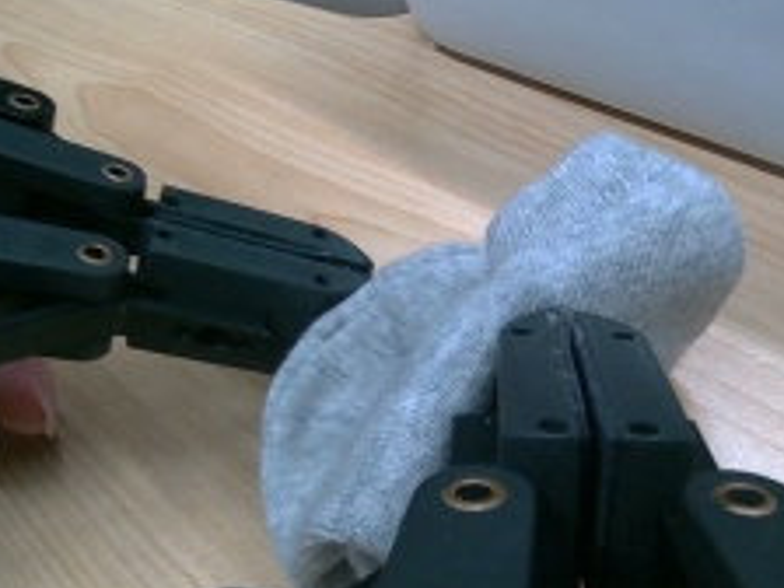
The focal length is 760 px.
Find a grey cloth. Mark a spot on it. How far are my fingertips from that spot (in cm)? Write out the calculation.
Where the fingertips would meet: at (563, 394), depth: about 11.2 cm
Grey cloth: at (614, 243), depth: about 9.3 cm
Forward = object depth - fingertip depth = 9.3 - 11.2 = -1.9 cm
Right of the fingertips: about 0.5 cm
Down from the fingertips: about -2.0 cm
Distance = sqrt(forward^2 + right^2 + down^2) = sqrt((-1.9)^2 + 0.5^2 + (-2.0)^2) = 2.8 cm
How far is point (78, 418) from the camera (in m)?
0.166
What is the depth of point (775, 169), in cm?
18.1
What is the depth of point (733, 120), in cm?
17.5
